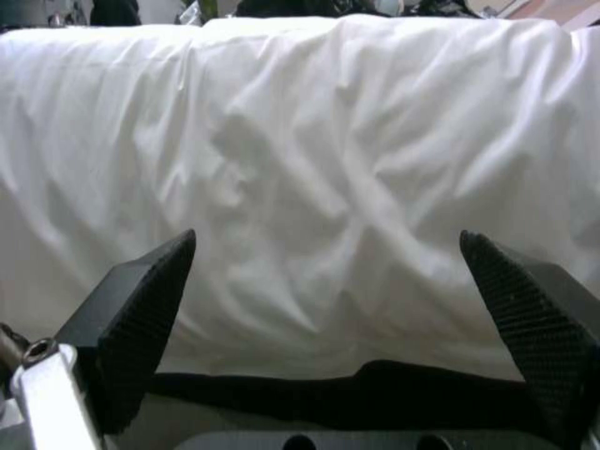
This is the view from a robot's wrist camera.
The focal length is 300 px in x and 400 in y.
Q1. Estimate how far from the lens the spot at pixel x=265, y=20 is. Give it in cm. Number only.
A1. 29.8

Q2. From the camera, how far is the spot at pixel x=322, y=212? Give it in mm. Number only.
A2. 258

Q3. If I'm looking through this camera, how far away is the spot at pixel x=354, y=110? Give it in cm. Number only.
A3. 25.6

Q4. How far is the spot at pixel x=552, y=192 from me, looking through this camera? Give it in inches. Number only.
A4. 9.0

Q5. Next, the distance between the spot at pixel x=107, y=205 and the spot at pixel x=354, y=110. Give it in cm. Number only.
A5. 23.4

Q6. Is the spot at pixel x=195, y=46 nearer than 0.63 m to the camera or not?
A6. Yes.

